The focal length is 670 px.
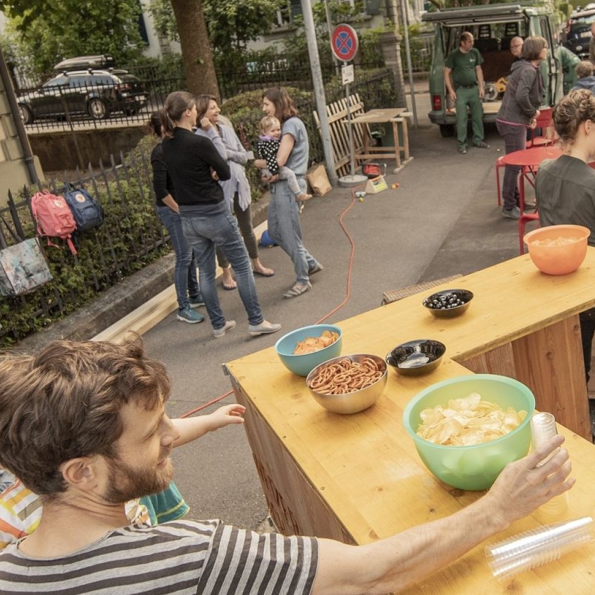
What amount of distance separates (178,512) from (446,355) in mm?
1295

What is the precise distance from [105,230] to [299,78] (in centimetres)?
1689

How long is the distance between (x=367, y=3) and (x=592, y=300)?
98.2ft

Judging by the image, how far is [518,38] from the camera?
9036mm

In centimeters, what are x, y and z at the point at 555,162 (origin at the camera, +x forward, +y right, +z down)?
(365, 148, -77)

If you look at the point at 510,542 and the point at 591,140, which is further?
the point at 591,140

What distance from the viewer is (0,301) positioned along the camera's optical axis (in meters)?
6.11

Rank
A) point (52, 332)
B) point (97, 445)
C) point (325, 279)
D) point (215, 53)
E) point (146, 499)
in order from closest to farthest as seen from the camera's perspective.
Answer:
point (97, 445) < point (146, 499) < point (52, 332) < point (325, 279) < point (215, 53)

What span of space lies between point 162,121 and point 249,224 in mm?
1908

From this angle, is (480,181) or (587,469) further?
(480,181)

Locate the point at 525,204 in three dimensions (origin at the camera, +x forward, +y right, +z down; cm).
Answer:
(763, 271, -111)

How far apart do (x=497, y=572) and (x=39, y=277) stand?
539cm

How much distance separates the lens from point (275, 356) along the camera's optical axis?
2906 millimetres

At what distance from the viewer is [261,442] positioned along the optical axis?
105 inches

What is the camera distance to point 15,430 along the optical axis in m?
1.34

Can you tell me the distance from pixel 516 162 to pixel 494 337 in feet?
14.5

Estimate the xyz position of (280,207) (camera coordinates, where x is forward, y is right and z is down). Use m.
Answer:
(6.73, -0.15, -0.91)

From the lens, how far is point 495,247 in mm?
7385

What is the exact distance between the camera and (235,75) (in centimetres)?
2396

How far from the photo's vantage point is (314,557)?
1.36 meters

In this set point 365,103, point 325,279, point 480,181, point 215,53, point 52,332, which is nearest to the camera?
point 52,332

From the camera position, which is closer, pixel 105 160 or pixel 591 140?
pixel 591 140

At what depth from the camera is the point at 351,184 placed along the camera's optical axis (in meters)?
10.9
